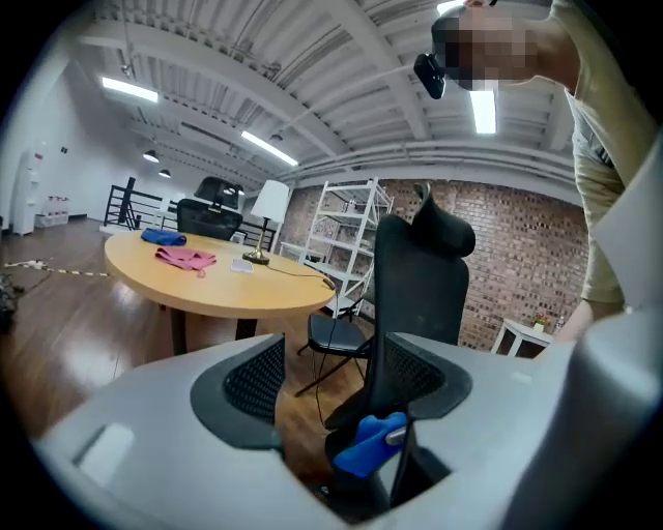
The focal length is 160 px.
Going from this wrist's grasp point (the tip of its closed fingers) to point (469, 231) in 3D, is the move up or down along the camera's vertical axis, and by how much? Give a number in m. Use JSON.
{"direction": "up", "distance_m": 0.153}

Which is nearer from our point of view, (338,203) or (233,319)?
(233,319)

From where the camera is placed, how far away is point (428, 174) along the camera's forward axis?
197.2 centimetres

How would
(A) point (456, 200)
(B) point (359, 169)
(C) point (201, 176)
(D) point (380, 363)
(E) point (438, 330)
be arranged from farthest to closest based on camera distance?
(C) point (201, 176) → (B) point (359, 169) → (A) point (456, 200) → (E) point (438, 330) → (D) point (380, 363)

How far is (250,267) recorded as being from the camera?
51.8 cm

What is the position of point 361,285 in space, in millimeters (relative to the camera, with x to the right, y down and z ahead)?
(432, 403, 2416)

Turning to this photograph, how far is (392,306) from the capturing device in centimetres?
30.2

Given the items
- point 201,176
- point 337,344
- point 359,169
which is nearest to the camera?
point 337,344

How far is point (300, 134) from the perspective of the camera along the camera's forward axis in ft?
8.31

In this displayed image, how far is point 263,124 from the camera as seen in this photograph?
238.6 cm

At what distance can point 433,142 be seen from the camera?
1469 millimetres

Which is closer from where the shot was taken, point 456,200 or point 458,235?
point 458,235

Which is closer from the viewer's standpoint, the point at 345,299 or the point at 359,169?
the point at 345,299

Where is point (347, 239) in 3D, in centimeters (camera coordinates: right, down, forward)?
(25.2, -36.5, 279.4)

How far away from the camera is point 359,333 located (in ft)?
3.26

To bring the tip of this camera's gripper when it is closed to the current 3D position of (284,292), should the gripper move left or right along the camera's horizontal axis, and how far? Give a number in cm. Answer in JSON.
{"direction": "left", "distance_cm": 14.5}

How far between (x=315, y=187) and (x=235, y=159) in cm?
269.7

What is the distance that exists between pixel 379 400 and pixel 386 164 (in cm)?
311.1

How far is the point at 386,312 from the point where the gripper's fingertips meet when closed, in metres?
0.22

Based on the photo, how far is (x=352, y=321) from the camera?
6.937ft

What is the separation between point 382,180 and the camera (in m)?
2.50

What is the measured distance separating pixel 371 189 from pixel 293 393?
2.17 meters

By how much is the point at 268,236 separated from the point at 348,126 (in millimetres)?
3481

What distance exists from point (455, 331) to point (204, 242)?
3.863ft

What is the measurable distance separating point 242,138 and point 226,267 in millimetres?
3984

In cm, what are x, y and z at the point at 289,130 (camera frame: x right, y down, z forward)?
(-86.4, -253.1, 248.0)

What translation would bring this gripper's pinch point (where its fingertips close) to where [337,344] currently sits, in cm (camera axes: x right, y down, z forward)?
(1.2, 41.4, 68.6)
